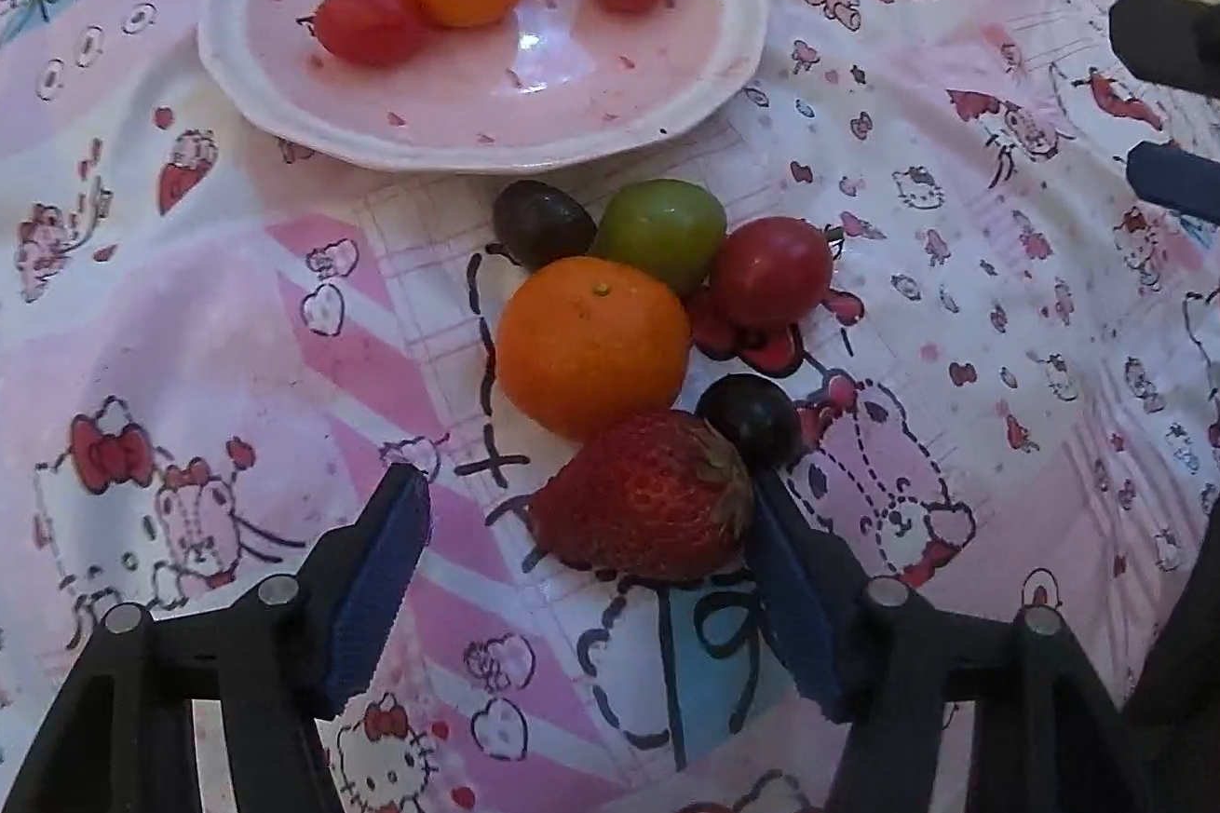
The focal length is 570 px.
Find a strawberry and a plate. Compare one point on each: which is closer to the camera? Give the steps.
Strawberry: at (657, 498), depth ≈ 9.7 cm
Plate: at (569, 82), depth ≈ 17.8 cm
Comparison: 9.7 < 17.8
Answer: strawberry
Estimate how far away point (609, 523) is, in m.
0.098
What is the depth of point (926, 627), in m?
0.062
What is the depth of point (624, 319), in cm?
11.8
